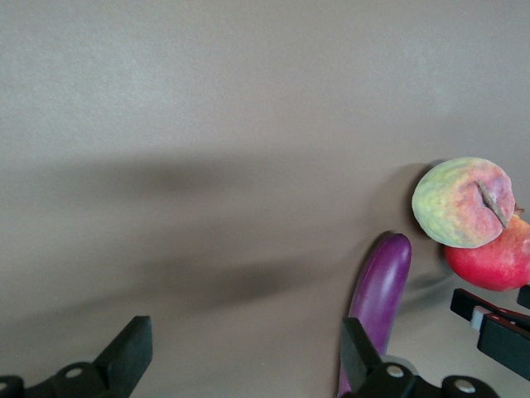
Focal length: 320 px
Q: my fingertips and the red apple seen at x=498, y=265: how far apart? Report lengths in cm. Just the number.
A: 24.4
